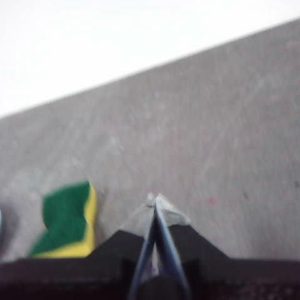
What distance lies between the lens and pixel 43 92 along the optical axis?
2.734 ft

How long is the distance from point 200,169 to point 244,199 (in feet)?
0.26

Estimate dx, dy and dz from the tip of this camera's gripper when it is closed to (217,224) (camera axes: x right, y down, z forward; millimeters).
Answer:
(67, 51, 156)

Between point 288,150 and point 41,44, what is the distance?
0.68 meters

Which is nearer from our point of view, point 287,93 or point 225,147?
point 225,147

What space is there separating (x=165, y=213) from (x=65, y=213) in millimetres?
261

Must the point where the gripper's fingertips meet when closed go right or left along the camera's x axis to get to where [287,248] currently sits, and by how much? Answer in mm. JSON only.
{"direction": "right", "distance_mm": 116}

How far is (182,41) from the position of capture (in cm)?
73.1

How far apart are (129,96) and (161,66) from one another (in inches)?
6.20

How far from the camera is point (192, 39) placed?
72.8cm

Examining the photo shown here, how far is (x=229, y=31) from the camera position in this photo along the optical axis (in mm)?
713

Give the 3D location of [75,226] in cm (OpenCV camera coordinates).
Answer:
(-8.4, 8.7, 32.2)

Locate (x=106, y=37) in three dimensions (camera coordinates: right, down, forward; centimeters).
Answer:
(-11.3, -29.2, 73.6)

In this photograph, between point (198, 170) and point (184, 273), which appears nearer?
point (184, 273)

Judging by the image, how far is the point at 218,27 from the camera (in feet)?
2.33

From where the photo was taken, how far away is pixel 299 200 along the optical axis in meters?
0.28

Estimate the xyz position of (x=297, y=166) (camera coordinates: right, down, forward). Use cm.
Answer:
(16.4, 1.8, 31.2)

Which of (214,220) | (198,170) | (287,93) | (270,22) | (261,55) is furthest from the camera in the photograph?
(270,22)

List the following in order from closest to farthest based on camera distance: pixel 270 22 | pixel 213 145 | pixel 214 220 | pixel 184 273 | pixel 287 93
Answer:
pixel 184 273 → pixel 214 220 → pixel 213 145 → pixel 287 93 → pixel 270 22

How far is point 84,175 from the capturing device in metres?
0.45

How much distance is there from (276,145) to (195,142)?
11.2cm

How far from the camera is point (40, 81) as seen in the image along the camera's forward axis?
816 mm

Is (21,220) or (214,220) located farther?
(21,220)

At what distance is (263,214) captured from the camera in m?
0.28

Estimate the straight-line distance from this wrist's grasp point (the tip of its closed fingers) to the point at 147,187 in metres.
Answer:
0.24

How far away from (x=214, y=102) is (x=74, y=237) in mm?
322

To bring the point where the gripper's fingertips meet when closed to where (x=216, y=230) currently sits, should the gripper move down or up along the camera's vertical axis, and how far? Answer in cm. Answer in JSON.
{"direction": "down", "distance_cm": 5.6}
